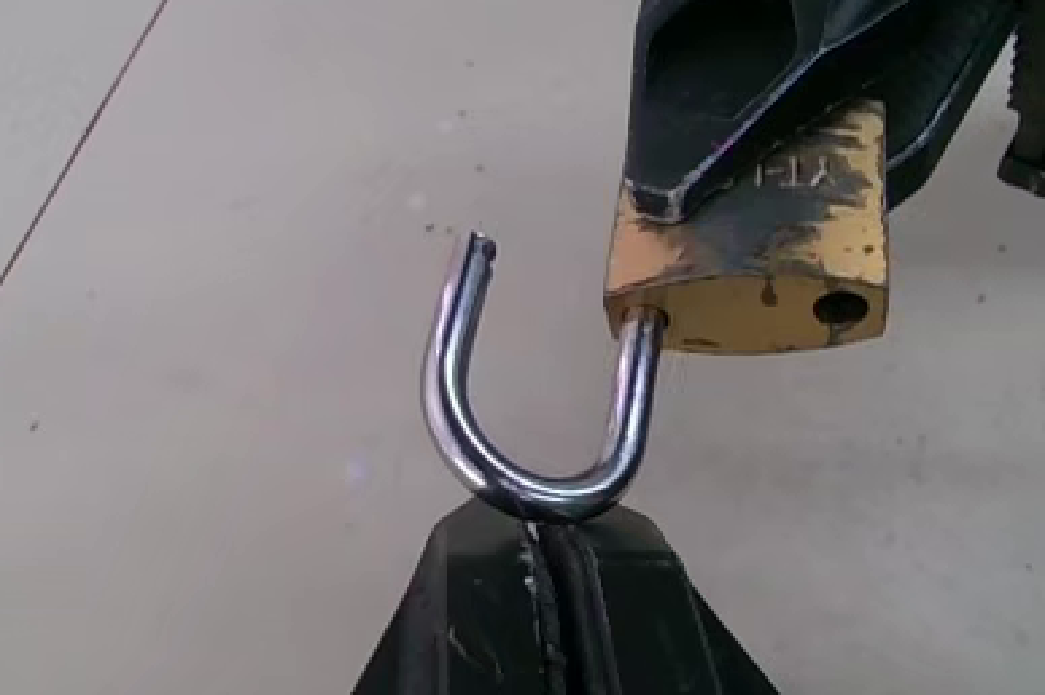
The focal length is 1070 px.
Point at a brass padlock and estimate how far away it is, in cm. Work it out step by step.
Location: (755, 273)
Opposite edges: (613, 233), (885, 225)
Size in the image = sqrt((885 - 613)^2 + (233 - 225)^2) = 272 px
Physical size: about 2.4 cm
Distance from the camera = focal length * physical size / size in the image = 1070 * 2.4 / 272 = 9.4 cm
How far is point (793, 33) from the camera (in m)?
0.10
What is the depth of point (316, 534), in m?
0.22
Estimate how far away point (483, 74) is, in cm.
32.4
